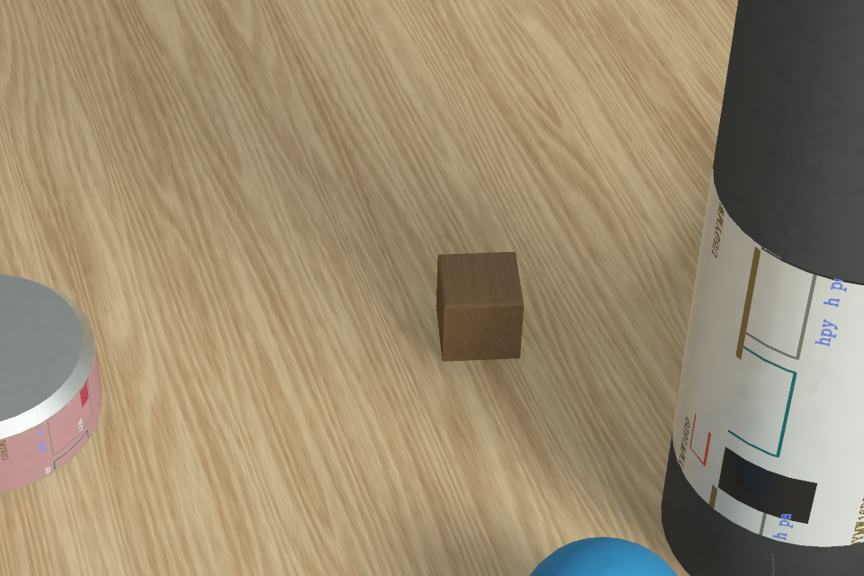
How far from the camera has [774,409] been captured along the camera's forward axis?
59.0cm

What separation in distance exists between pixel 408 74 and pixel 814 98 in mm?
374

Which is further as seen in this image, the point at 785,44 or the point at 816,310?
the point at 816,310

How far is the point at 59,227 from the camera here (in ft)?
2.59

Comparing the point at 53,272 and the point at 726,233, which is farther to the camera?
the point at 53,272

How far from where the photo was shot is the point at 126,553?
0.67 metres

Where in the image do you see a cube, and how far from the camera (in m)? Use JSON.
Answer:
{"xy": [479, 306], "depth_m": 0.719}

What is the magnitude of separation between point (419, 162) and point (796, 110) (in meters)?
0.32

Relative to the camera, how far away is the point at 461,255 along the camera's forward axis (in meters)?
0.74

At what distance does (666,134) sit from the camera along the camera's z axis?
841mm

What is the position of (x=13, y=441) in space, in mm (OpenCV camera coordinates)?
(-143, 52, 668)

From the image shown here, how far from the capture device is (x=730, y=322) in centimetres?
58.5

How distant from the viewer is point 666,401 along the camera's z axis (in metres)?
0.73

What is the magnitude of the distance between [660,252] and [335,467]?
17.2 cm

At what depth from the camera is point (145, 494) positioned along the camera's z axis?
0.69m

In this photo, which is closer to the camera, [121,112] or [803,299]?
[803,299]

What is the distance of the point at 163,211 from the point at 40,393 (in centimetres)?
14.4

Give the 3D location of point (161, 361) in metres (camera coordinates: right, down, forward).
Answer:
(-0.102, 0.028, 0.736)
